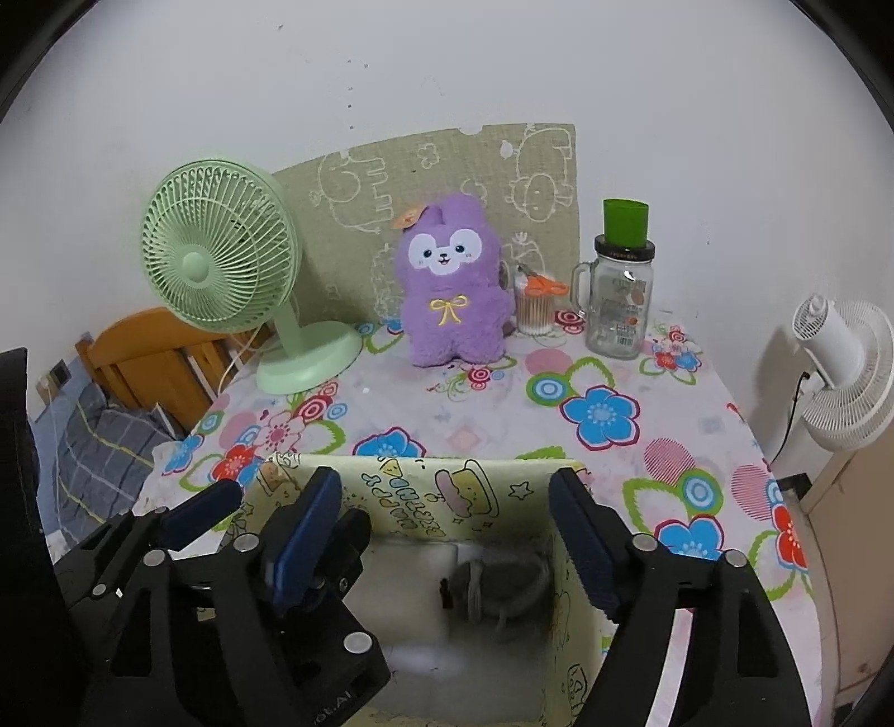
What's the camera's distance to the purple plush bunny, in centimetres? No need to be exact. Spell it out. Thirty-nine centimetres
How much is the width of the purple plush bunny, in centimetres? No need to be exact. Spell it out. Twelve centimetres
